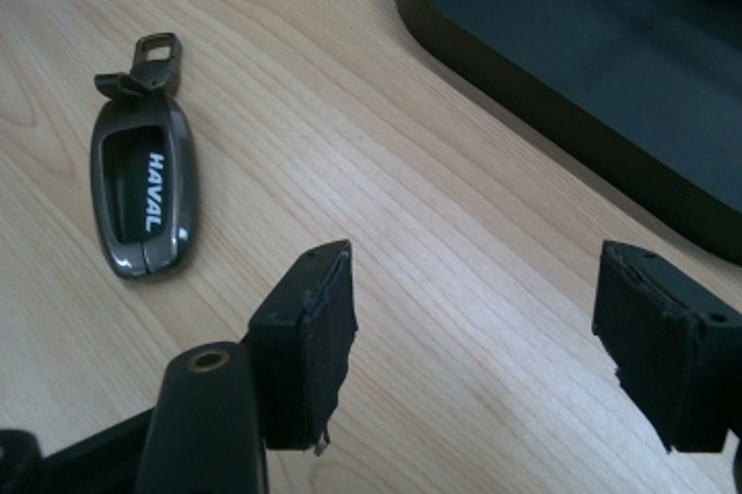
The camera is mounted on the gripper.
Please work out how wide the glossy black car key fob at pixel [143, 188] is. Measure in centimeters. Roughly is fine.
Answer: About 4 cm
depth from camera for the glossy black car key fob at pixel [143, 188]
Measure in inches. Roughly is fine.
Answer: About 7 in
